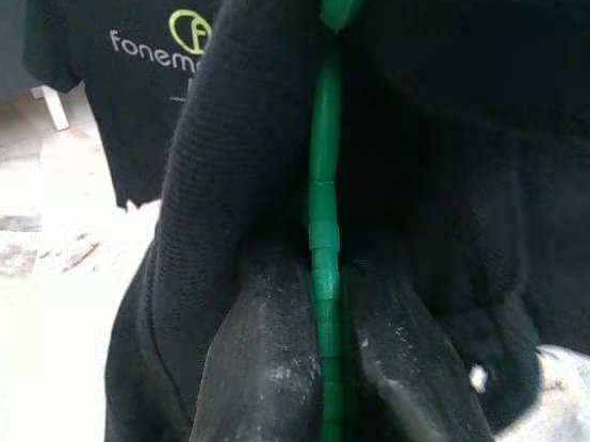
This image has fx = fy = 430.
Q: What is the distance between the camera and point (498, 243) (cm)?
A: 8.8 centimetres
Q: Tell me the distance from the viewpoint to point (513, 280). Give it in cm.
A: 9.2 centimetres
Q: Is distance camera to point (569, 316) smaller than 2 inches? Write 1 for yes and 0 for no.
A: 0
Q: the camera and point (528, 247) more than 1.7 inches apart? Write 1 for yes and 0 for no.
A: 1
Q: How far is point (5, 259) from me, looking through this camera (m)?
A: 0.939 metres
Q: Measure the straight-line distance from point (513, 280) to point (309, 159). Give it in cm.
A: 5.1 centimetres
